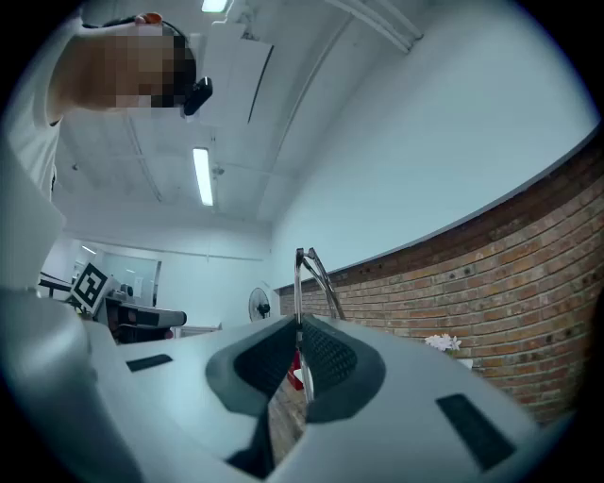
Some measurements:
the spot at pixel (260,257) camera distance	3.16 meters.
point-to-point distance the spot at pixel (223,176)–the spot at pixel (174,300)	2.52 meters.
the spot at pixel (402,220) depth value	0.69 meters.
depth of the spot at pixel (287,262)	2.26 meters.
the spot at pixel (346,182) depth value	1.15 meters.
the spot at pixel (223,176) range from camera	2.17 meters.
